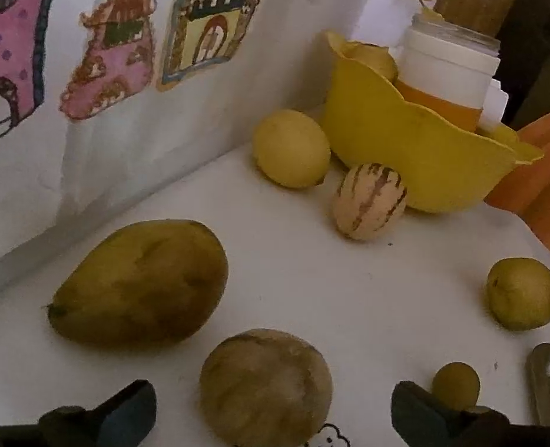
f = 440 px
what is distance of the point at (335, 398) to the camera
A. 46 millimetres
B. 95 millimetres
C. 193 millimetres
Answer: C
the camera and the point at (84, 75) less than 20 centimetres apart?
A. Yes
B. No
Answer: A
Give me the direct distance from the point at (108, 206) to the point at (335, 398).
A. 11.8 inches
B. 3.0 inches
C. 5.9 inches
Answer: C
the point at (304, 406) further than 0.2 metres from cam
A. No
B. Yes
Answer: A
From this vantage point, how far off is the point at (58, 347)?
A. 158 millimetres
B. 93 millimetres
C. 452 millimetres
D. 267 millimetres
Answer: A
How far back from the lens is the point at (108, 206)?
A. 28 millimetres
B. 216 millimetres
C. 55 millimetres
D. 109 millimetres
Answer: B
